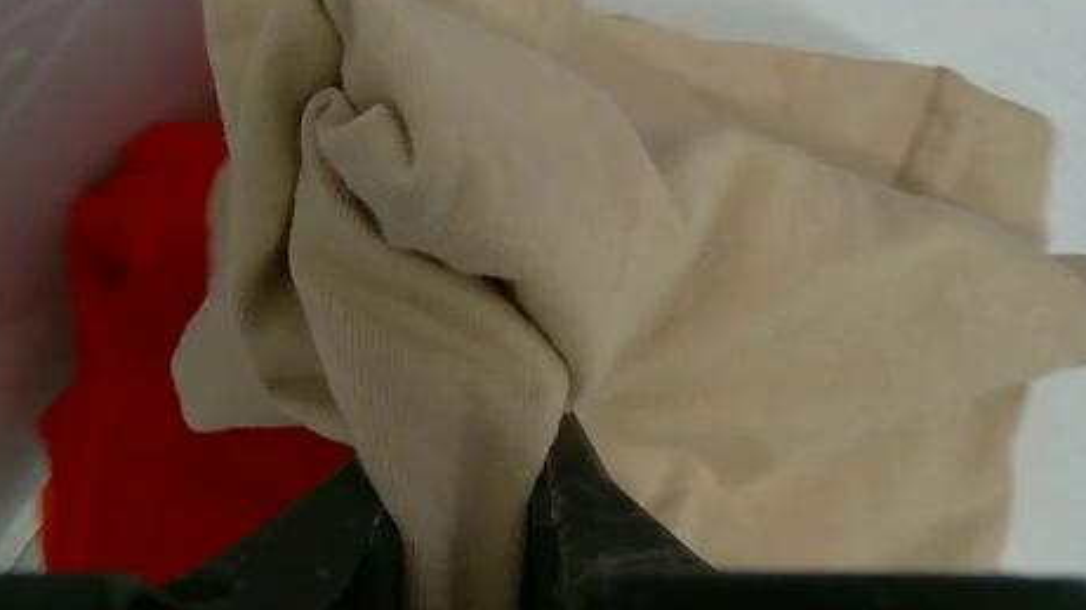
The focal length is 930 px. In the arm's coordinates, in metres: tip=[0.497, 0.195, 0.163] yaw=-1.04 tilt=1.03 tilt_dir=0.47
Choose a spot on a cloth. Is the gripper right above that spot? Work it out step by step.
Cloth: at (507, 206)
Spot straight below the gripper: (490, 423)
Error right in the picture ≈ 0.001 m
Error up in the picture ≈ 0.025 m
Picture right, in the arm's axes = (cos(yaw), sin(yaw)) = (cos(-1.04), sin(-1.04)) = (0.506, -0.862)
Picture up, in the arm's axes = (-sin(yaw), cos(yaw)) = (0.862, 0.506)
Move = error right × picture right + error up × picture up = 0.001 × (0.506, -0.862) + 0.025 × (0.862, 0.506) = (0.022, 0.012) m
New position = tip + move = (0.497, 0.195) + (0.022, 0.012) = (0.519, 0.207) m
Distance to move = √(0.022² + 0.012²) = 0.025 m
Lined up (within 0.02 m)? 0.025 ≥ 0.02, so no
